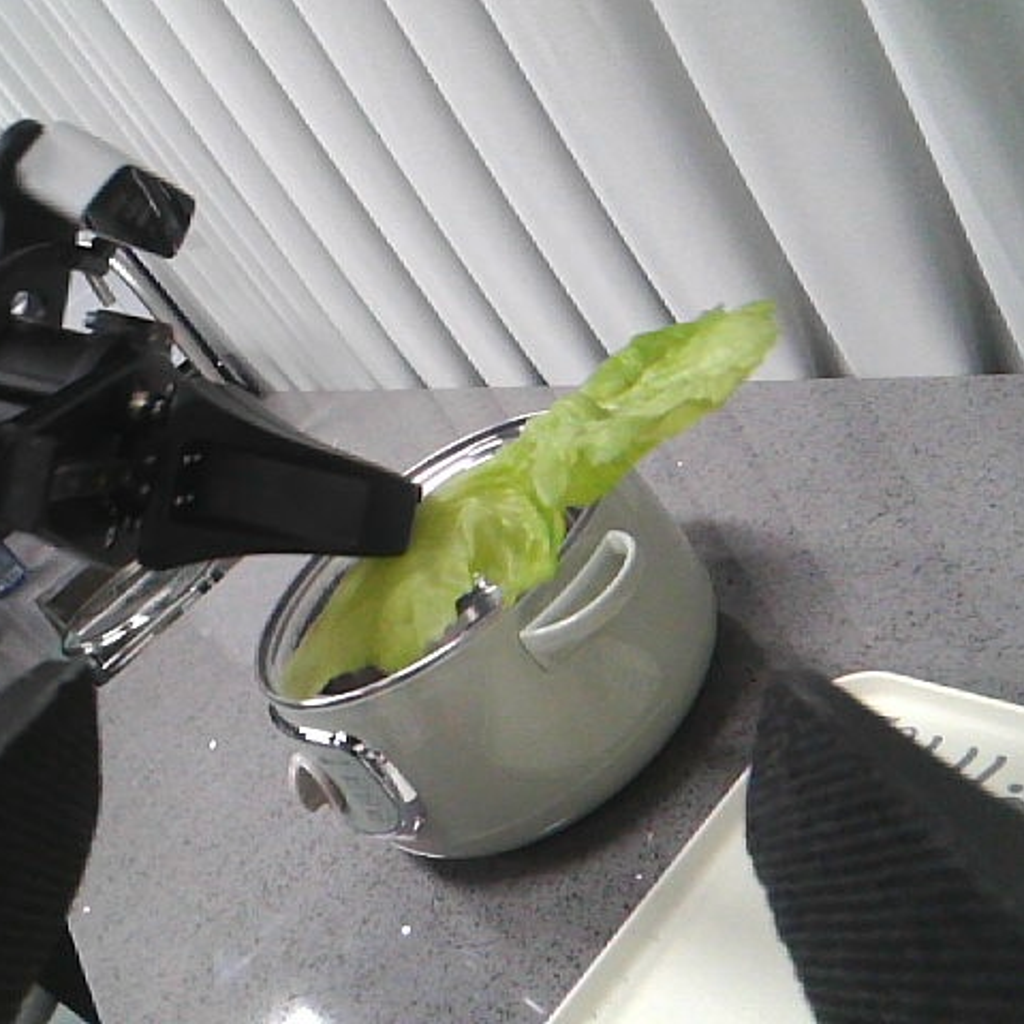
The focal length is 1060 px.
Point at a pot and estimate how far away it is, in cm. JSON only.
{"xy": [473, 751], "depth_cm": 50.1}
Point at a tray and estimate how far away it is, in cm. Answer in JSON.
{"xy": [697, 958], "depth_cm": 44.1}
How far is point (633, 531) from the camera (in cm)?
50.6
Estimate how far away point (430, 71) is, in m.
0.830
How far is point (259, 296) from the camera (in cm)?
144.4
